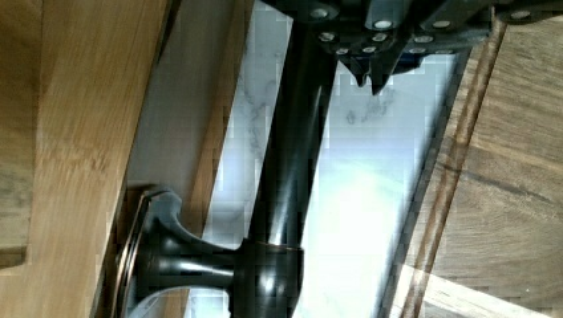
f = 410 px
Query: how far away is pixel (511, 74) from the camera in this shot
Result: Its depth is about 22.9 centimeters.
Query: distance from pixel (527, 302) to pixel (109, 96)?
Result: It comes to 22.3 centimeters.
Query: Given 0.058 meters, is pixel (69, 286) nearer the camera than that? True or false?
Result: False.
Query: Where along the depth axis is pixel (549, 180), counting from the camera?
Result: The camera is 22.3 centimeters from pixel (549, 180).
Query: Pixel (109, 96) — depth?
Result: Approximately 11.6 centimeters.
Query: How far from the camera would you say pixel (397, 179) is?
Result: It's 23.3 centimeters away.
